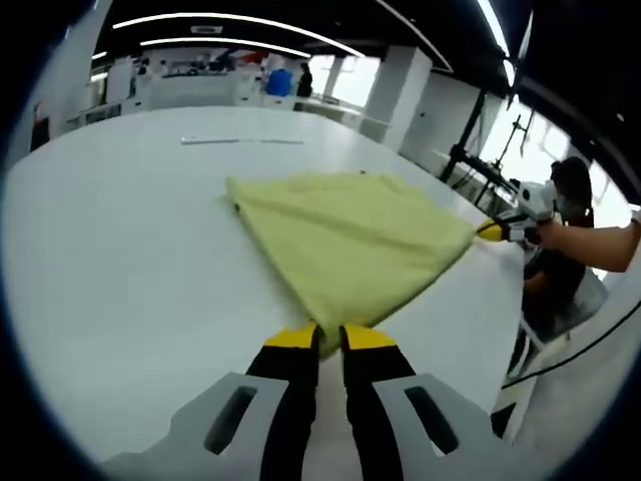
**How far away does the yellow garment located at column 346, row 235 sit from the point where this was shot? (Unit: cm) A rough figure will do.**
Roughly 21 cm.

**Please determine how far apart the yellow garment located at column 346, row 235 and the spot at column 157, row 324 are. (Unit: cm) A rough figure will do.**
Roughly 18 cm.

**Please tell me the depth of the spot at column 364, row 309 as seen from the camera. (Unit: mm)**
Roughly 152 mm.

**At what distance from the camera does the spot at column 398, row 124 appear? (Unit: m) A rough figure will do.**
Roughly 3.63 m.

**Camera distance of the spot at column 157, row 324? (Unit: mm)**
Roughly 100 mm.

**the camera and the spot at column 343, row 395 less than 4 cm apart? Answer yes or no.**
No.

